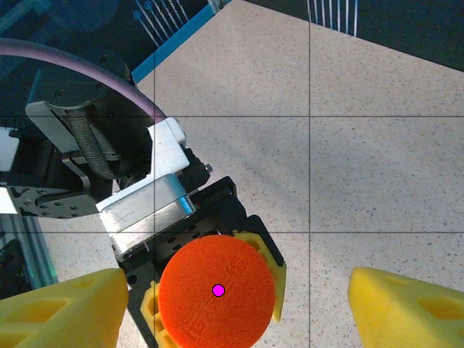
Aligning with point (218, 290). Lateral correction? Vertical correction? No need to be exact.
left by 7 mm / down by 22 mm
